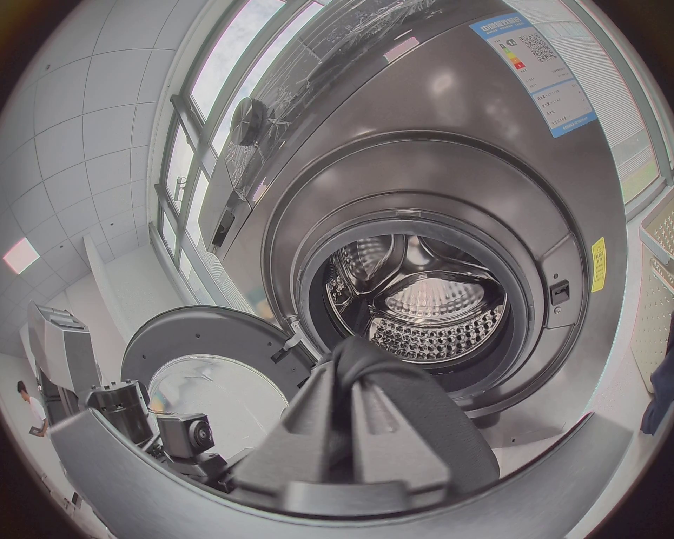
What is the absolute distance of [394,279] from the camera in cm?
52.0

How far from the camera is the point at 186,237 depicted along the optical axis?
86.33 inches

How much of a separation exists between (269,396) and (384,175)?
0.38 meters

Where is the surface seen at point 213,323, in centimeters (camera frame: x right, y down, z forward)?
(-21.2, 9.4, 26.7)

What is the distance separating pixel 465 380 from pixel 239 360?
0.38 meters

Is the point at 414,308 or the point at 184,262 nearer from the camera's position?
the point at 414,308

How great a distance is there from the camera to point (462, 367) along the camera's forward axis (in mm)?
252

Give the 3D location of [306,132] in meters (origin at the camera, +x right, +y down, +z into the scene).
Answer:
(-0.031, -0.133, 0.151)

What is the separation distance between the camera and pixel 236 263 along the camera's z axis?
1.073ft

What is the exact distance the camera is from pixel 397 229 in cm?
16.4

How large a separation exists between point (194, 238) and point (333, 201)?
278.9 centimetres

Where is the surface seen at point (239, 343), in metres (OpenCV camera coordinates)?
(-0.170, 0.130, 0.280)

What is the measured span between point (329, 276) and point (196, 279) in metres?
2.96

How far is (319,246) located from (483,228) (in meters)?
0.17

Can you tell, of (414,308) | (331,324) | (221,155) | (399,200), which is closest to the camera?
(399,200)

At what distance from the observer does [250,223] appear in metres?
0.25

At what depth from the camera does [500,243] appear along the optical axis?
0.13 m

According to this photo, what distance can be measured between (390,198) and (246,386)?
0.35 m

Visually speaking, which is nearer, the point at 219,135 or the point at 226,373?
the point at 226,373

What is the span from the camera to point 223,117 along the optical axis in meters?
1.06

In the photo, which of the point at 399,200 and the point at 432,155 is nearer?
the point at 432,155

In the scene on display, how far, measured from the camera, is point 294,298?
0.976 ft

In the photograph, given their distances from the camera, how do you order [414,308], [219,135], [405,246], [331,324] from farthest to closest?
[219,135] → [414,308] → [405,246] → [331,324]
